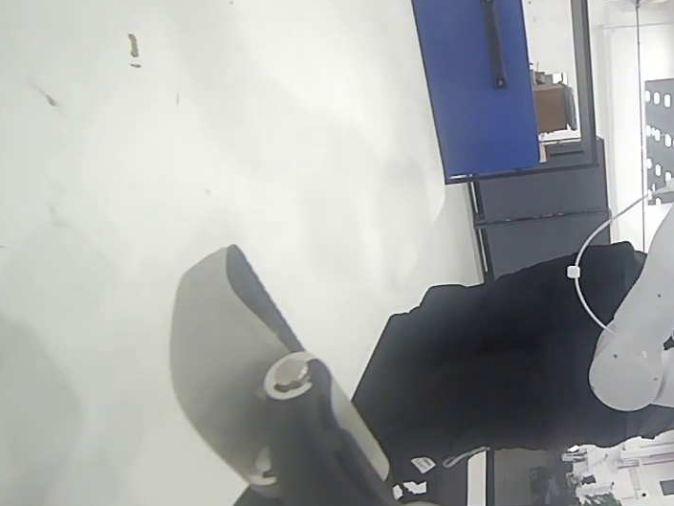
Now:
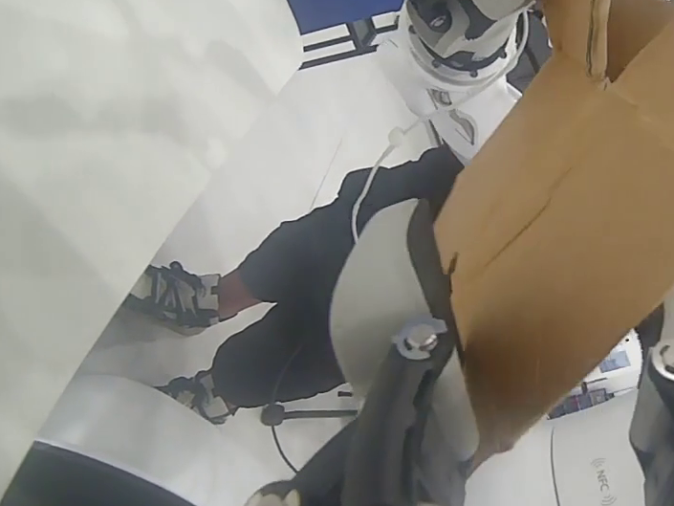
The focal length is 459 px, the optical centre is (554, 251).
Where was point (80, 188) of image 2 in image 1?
[353, 294]
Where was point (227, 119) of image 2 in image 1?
[409, 247]
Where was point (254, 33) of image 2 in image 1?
[424, 182]
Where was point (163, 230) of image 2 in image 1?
[379, 328]
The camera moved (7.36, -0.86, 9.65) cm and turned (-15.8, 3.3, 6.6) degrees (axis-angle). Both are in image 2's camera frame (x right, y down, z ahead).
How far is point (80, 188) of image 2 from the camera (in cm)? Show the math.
In image 1: (353, 294)
Lens distortion: too large to triangulate
Depth by eye ~ 20.9 cm
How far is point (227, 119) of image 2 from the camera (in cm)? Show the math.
In image 1: (409, 247)
Lens distortion: too large to triangulate
Depth by eye ~ 34.6 cm
